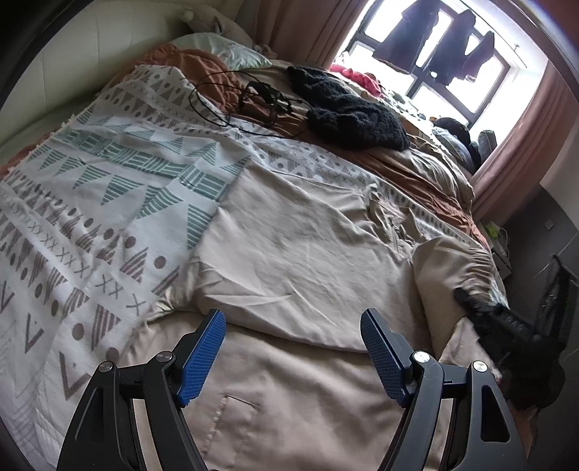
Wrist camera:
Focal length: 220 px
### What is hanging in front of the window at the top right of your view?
Dark clothes

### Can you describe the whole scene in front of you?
I see a bed covered with patterned white bedding, with a beige garment spread out across it. Dark clothing and a black cable lie further back on the bed, and more dark clothes hang in front of a bright window with pinkish-brown curtains. Two black gripper fingers with blue inner pads reach in from the bottom, and another black robotic gripper is holding part of the beige fabric on the right.

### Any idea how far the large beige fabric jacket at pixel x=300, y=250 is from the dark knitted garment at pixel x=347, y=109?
It's about 62.7 cm.

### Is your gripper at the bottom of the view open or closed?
It is open, with its two fingers spread apart.

